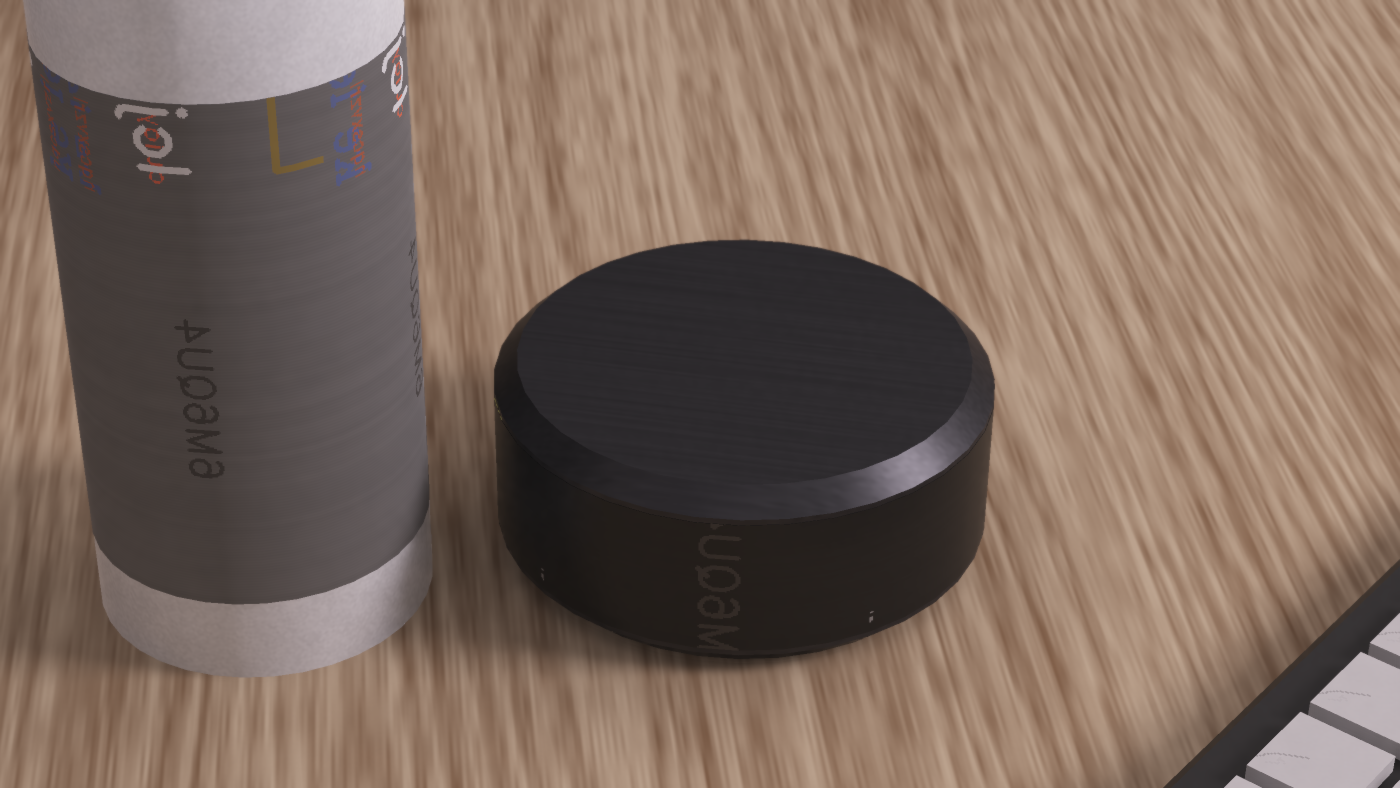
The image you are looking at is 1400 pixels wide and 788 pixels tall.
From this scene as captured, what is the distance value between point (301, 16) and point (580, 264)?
6.91 inches

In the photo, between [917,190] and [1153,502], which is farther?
[917,190]

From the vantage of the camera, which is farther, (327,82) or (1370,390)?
(1370,390)

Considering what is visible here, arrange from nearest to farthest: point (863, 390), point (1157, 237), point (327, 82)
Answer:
1. point (327, 82)
2. point (863, 390)
3. point (1157, 237)

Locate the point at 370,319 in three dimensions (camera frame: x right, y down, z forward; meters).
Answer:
(-0.051, -0.011, 0.437)

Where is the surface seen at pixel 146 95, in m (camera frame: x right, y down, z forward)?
(-0.079, -0.043, 0.404)

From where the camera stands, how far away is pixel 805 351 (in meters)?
0.481

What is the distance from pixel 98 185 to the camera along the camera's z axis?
16.41 inches

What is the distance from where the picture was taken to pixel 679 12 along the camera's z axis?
67.1cm

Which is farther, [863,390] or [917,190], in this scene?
[917,190]

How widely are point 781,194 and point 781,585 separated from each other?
0.161 meters

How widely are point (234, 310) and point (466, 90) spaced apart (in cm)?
22.0

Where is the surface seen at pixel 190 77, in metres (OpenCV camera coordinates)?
(-0.072, -0.045, 0.402)

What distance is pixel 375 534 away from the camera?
45.8 centimetres

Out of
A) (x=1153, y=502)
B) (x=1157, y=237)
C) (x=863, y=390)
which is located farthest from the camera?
(x=1157, y=237)

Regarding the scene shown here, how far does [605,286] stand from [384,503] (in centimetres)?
6.5

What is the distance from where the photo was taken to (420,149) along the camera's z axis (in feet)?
2.010

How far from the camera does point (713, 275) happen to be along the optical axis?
50.1cm

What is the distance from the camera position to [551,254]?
1.890 ft

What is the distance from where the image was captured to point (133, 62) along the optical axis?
1.319 feet

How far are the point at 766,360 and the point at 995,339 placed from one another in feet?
0.282

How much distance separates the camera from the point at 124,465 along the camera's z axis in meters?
0.445

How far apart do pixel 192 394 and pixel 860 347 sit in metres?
0.116
